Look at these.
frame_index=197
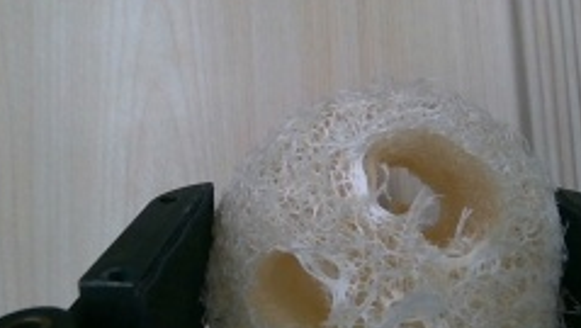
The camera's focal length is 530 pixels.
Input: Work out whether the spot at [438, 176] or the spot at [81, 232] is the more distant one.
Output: the spot at [81, 232]
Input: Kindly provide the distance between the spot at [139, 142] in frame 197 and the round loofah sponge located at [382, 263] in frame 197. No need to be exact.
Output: That's roughly 15 cm.
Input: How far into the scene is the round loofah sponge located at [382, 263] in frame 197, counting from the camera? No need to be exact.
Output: Around 8 cm.
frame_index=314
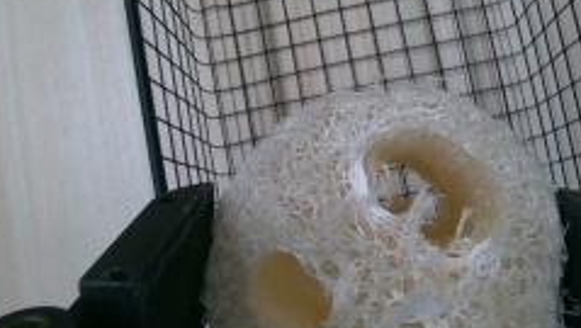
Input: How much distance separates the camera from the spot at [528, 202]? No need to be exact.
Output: 8 cm from the camera.
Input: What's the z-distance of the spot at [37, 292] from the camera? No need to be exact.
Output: The depth is 25 cm.
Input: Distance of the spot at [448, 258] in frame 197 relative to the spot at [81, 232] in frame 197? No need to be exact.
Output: My estimate is 17 cm.
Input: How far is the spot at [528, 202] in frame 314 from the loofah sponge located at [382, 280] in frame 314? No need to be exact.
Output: Estimated: 3 cm.
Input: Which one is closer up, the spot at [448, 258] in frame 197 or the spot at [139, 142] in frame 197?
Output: Should be the spot at [448, 258] in frame 197.
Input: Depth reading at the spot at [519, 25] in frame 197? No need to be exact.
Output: Roughly 20 cm from the viewpoint.
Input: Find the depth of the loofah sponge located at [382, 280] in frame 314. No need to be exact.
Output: Maybe 8 cm.
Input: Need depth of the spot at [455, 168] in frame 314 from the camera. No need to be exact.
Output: Its depth is about 8 cm.
